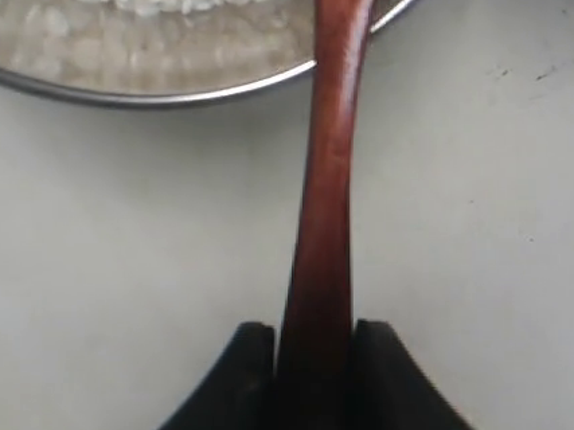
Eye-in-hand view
The spot at (183, 3) from the spoon at (331, 156), distance?
0.057 metres.
The spot at (281, 0) from the spot at (272, 367), distance?
0.078 metres.
The spot at (508, 141) from the spot at (571, 386), distance?
0.153 metres.
The spot at (61, 290) from the spot at (227, 246), distance?
0.055 metres.
Does the spot at (272, 367) or the spot at (227, 246) sit farther from the camera?
The spot at (227, 246).
Find the distance between the spoon at (331, 156) and the camera.
0.102 metres.
